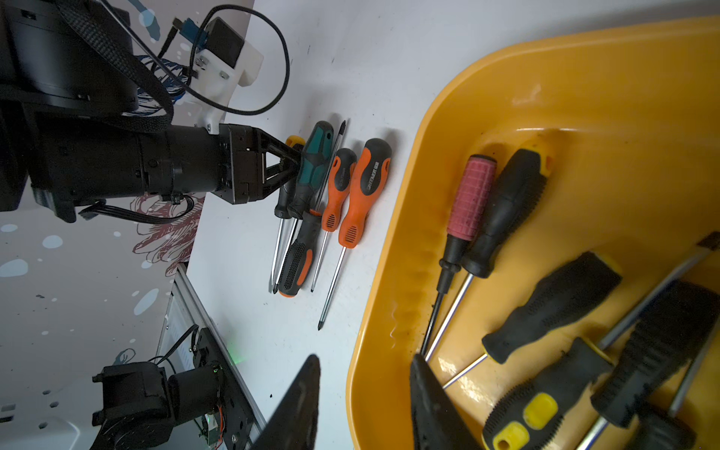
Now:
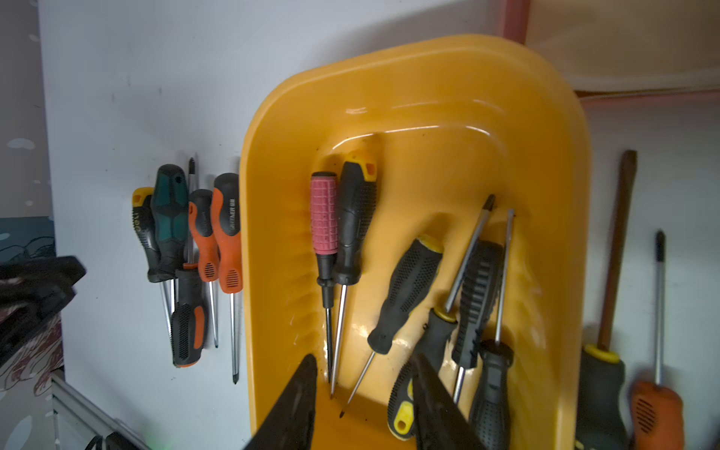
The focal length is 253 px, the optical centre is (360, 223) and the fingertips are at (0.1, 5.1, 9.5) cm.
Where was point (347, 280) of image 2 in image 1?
[479, 270]
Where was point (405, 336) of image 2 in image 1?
[528, 355]
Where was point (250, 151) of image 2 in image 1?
[435, 113]
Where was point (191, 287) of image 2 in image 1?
[310, 230]
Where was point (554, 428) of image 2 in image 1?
out of view
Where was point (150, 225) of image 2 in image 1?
[294, 167]
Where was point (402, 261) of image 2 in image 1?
[561, 270]
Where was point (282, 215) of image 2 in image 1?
[432, 186]
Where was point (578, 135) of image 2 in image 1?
out of view
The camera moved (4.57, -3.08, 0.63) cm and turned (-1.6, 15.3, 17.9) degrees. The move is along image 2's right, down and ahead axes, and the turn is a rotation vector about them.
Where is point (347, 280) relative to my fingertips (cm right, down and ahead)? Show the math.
Same point in image 1: (479, 270)
Lens distortion: small
Corrected for the turn = (479, 270) rotated by (1.6, -15.3, -17.9) degrees = (411, 234)
Parallax in x = 411 − 347 = 64 px
Pixels from centre = 411 − 360 = 51 px
Depth = (focal length × move right − pixels from centre × move ahead) / parallax = (253 × 4.57 − 51 × 0.63) / 64 = (1156.21 − 32.13) / 64 = 1124.08 / 64 = 17.6 cm
Right of the camera ≈ -0.9 cm
Down from the camera ≈ 3.7 cm
Offset = (right, down, depth) − fingertips = (-0.9, 3.7, 17.6) − (0.1, 5.1, 9.5) = (-1.0, -1.4, 8.1) cm
Is that point where the fingertips would close? no
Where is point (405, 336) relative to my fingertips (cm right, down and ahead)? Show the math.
Same point in image 1: (528, 355)
Lens distortion: small
Corrected for the turn = (528, 355) rotated by (1.6, -15.3, -17.9) degrees = (468, 289)
Parallax in x = 468 − 405 = 63 px
Pixels from centre = 468 − 360 = 108 px
Depth = (focal length × move right − pixels from centre × move ahead) / parallax = (253 × 4.57 − 108 × 0.63) / 63 = (1156.21 − 68.04) / 63 = 1088.17 / 63 = 17.3 cm
Right of the camera ≈ 3.1 cm
Down from the camera ≈ 7.3 cm
Offset = (right, down, depth) − fingertips = (3.1, 7.3, 17.3) − (0.1, 5.1, 9.5) = (3.0, 2.2, 7.8) cm
Is that point where the fingertips would close? no
